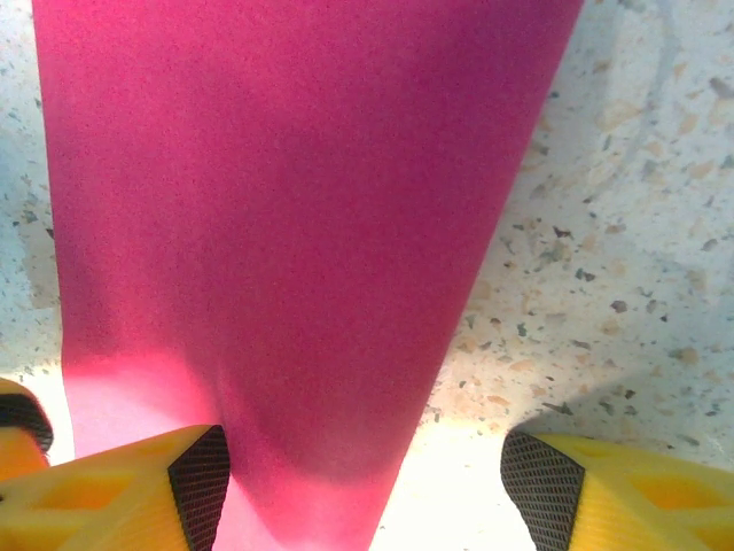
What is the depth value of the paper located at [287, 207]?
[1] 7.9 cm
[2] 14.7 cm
1
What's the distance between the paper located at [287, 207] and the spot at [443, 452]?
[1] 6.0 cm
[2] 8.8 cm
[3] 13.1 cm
1
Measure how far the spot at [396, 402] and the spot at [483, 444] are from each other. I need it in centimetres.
2.0 cm
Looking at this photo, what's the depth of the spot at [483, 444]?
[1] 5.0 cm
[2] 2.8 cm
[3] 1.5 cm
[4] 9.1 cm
4
